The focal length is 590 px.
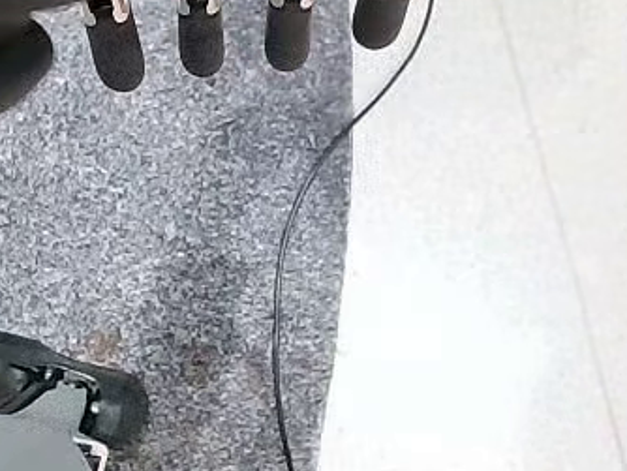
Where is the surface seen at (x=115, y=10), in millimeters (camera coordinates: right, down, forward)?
(-56, -64, 159)

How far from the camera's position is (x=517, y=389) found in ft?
2.031

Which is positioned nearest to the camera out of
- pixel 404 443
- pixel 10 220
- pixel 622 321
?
pixel 10 220

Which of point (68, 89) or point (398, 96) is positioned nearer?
point (68, 89)

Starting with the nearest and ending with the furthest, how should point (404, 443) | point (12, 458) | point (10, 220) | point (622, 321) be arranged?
1. point (12, 458)
2. point (10, 220)
3. point (404, 443)
4. point (622, 321)

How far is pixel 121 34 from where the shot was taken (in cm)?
17.0

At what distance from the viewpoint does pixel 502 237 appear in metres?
0.646

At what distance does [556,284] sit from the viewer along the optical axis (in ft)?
2.146

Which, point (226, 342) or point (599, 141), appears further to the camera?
point (599, 141)

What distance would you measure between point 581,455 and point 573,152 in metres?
0.310

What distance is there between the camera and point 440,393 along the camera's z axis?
1.951 ft

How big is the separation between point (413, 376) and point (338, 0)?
15.58 inches

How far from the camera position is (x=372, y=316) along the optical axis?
23.11 inches

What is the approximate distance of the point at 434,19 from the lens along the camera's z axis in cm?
67.3

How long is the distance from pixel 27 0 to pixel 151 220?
0.501m

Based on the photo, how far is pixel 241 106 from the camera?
0.581m

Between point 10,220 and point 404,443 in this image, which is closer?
point 10,220

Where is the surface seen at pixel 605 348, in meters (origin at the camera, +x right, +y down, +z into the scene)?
(0.293, 0.113, 0.658)

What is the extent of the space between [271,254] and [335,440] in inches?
6.90

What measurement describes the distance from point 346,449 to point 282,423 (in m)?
0.064

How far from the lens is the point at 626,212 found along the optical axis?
0.698 metres

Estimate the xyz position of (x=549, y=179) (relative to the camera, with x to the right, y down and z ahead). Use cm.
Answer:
(25.2, -6.2, 67.7)

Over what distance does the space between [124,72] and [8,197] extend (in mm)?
373
